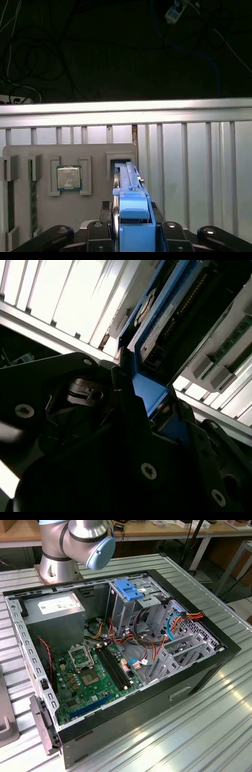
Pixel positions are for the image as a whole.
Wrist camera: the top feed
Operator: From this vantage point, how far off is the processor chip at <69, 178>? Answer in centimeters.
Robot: roughly 30.2 centimeters
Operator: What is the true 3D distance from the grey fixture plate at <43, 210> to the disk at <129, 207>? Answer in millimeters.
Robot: roughly 242 millimeters
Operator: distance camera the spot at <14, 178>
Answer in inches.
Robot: roughly 11.7 inches
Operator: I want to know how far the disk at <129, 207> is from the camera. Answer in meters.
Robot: roughly 0.123 meters
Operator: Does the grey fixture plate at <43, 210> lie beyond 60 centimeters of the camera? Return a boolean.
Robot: false
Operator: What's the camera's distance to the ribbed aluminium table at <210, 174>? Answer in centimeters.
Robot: roughly 34.2 centimeters
